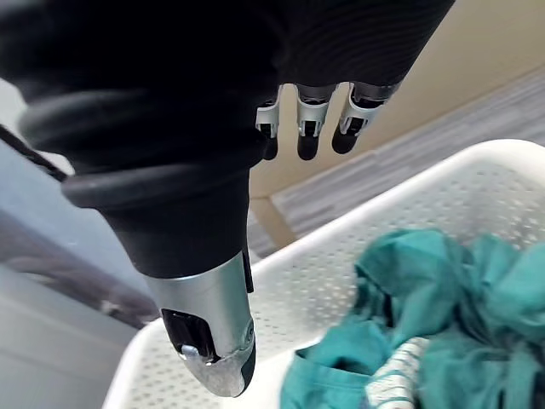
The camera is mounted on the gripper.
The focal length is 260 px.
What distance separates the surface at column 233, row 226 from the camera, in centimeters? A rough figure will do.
6 centimeters
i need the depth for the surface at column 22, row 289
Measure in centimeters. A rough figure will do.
29 centimeters
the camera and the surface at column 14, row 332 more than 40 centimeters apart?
no
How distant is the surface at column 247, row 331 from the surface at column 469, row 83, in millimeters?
253 millimeters
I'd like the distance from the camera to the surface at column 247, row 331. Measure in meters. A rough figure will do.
0.08 meters
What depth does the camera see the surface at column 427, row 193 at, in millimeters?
187 millimeters
